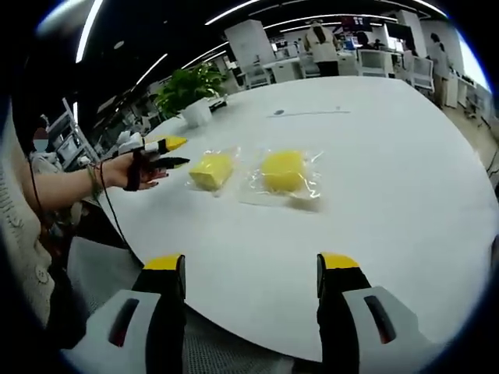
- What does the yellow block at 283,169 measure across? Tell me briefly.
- The width across the yellow block at 283,169 works out to 75 mm.
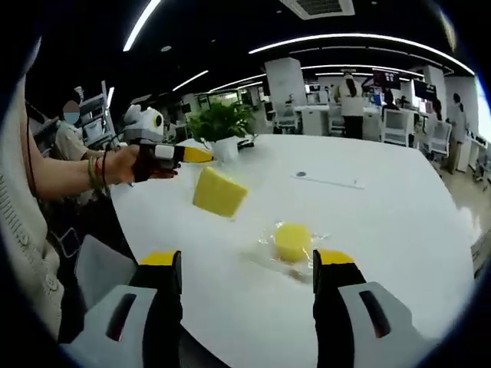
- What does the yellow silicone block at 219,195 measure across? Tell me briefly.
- The width across the yellow silicone block at 219,195 works out to 83 mm.
